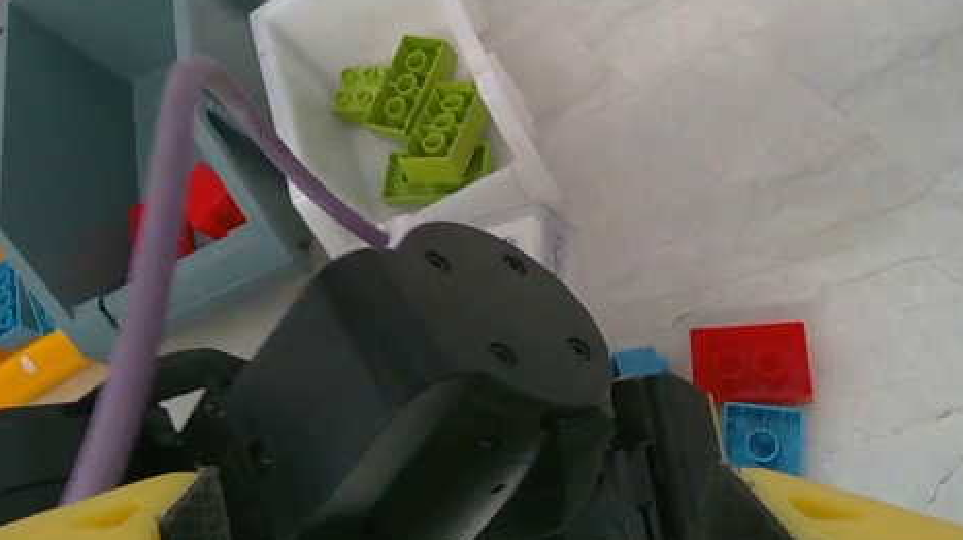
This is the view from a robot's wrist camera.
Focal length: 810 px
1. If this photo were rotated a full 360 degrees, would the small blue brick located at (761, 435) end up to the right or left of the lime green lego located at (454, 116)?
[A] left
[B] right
B
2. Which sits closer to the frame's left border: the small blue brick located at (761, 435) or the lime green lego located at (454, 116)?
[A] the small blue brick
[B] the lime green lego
B
